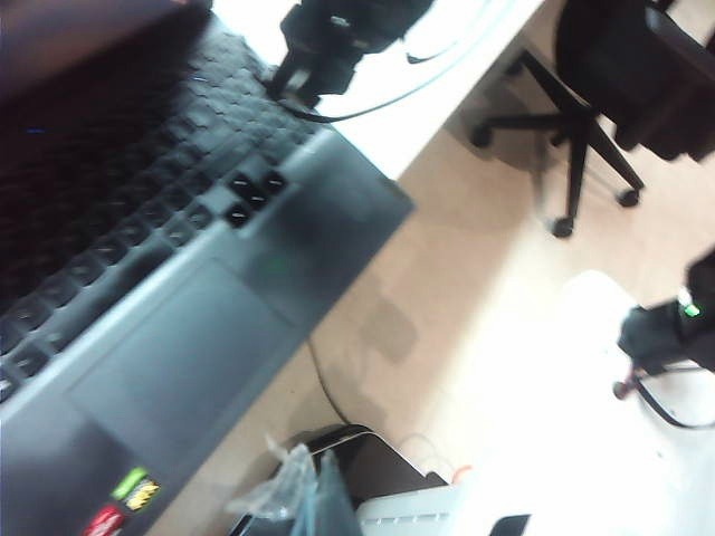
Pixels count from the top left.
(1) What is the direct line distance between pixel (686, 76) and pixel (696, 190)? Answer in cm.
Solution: Approximately 106.9 cm
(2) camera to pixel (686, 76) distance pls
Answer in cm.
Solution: Approximately 114.4 cm
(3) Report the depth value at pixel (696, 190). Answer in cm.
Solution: Approximately 202.7 cm
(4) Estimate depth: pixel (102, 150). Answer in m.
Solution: Approximately 0.344 m
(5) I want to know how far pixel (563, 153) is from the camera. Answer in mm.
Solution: Approximately 1777 mm
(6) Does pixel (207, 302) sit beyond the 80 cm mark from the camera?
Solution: No
